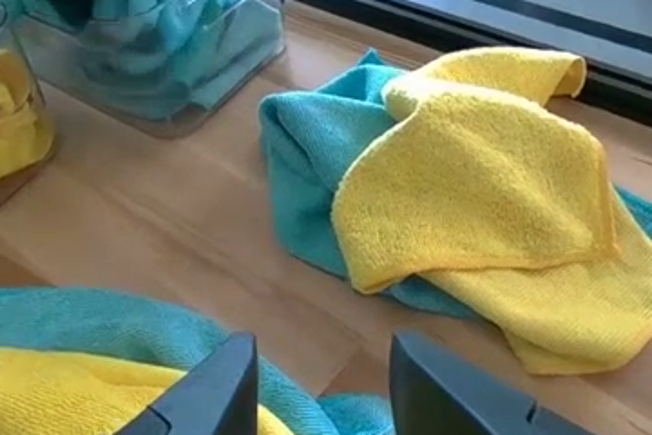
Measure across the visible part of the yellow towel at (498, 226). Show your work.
Physical size ≈ 14.2 cm
Opposite edges: (362, 291), (608, 175)
Size in the image = √((608 - 362)² + (291 - 175)²) = 272 px
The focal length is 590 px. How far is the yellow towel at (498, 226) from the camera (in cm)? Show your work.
Distance = focal length × physical size / size in the image = 590 × 14.2 / 272 = 30.8 cm
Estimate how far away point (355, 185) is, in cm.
31.0
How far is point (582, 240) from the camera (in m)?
0.30
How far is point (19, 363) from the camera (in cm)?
27.0
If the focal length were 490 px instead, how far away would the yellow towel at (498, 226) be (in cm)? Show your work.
Distance = focal length × physical size / size in the image = 490 × 14.2 / 272 = 25.6 cm
